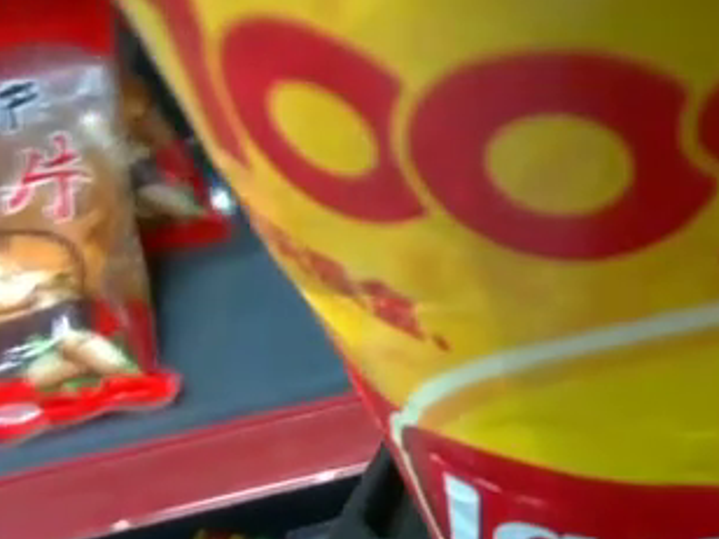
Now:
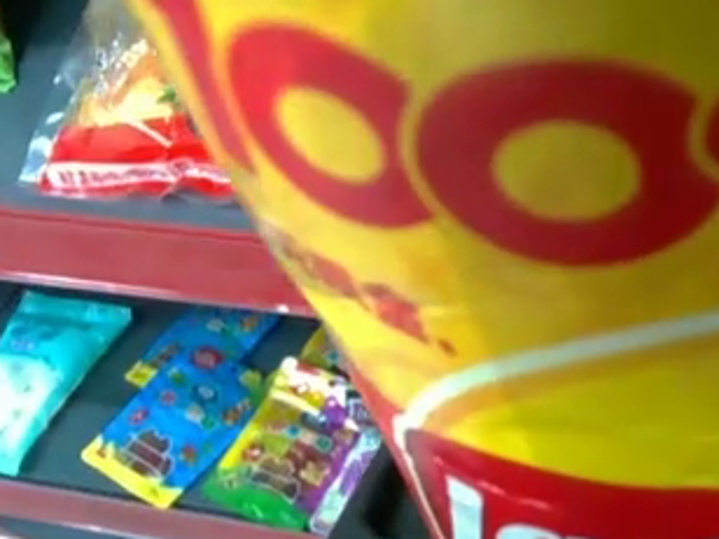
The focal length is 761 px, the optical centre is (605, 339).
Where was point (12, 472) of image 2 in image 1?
out of view
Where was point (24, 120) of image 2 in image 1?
out of view
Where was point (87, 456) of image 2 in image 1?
out of view
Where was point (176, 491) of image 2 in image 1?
out of view
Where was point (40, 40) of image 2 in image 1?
out of view
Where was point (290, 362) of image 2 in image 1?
out of view
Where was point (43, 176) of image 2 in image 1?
out of view
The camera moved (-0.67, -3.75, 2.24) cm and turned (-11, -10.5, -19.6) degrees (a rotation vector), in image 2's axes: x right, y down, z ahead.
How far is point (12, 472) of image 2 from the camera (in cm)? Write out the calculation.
Match in image 1: out of view, so can't triangulate
Depth: about 71.3 cm
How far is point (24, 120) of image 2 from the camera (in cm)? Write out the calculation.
Match in image 1: out of view, so can't triangulate
Depth: about 41.6 cm
